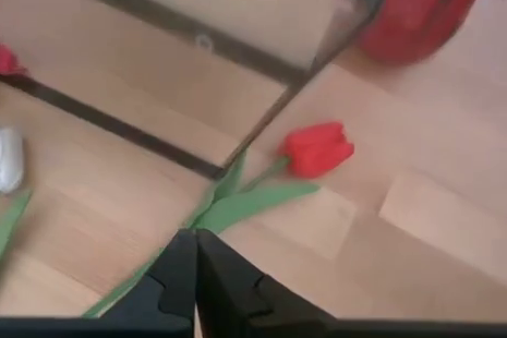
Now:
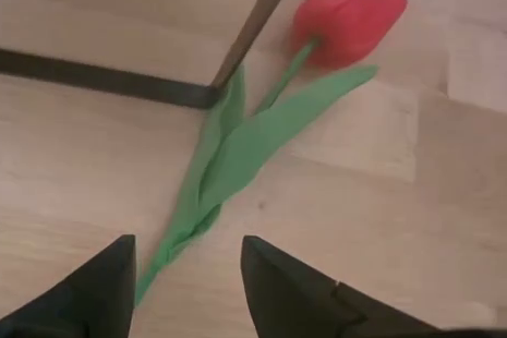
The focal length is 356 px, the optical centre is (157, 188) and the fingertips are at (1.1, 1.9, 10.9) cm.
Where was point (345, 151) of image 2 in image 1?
[295, 230]
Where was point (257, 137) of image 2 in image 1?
[236, 206]
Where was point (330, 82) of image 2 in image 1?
[290, 186]
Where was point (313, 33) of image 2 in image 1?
[288, 155]
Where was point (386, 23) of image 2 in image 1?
[336, 161]
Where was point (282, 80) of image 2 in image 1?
[261, 176]
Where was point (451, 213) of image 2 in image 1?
[352, 287]
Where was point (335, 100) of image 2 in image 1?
[291, 198]
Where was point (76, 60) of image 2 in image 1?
[145, 130]
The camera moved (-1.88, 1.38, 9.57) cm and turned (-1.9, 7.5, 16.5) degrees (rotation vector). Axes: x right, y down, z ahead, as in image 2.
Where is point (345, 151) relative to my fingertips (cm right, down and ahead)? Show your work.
Same point in image 1: (295, 230)
Lens distortion: small
Corrected for the turn = (295, 230) rotated by (1.9, -7.5, -16.5) degrees = (248, 184)
Shift in x = 248 - 345 = -97 px
Pixels from centre = 248 - 157 = 91 px
Depth = (focal length * move right - pixels from centre * move ahead) / shift = (356 * (-1.88) - 91 * 9.57) / (-97) = (-669.28 - 870.87) / (-97) = -1540.15 / (-97) = 15.9 cm
Right of the camera = (x - centre x) * depth / focal length = (345 - 157) * 15.9 / 356 = 8.4 cm
Down from the camera = (y - centre y) * depth / focal length = (151 - 188) * 15.9 / 356 = -1.7 cm
Offset = (right, down, depth) - fingertips = (8.4, -1.7, 15.9) - (1.1, 1.9, 10.9) = (7.3, -3.6, 5.0) cm
Would the fingertips close on that exact spot? no
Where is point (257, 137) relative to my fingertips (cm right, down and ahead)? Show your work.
Same point in image 1: (236, 206)
Lens distortion: small
Corrected for the turn = (236, 206) rotated by (1.9, -7.5, -16.5) degrees = (189, 178)
Shift in x = 189 - 257 = -68 px
Pixels from centre = 189 - 157 = 32 px
Depth = (focal length * move right - pixels from centre * move ahead) / shift = (356 * (-1.88) - 32 * 9.57) / (-68) = (-669.28 - 306.24) / (-68) = -975.52 / (-68) = 14.3 cm
Right of the camera = (x - centre x) * depth / focal length = (257 - 157) * 14.3 / 356 = 4.0 cm
Down from the camera = (y - centre y) * depth / focal length = (137 - 188) * 14.3 / 356 = -2.0 cm
Offset = (right, down, depth) - fingertips = (4.0, -2.0, 14.3) - (1.1, 1.9, 10.9) = (2.9, -3.9, 3.4) cm
Would the fingertips close on that exact spot? no
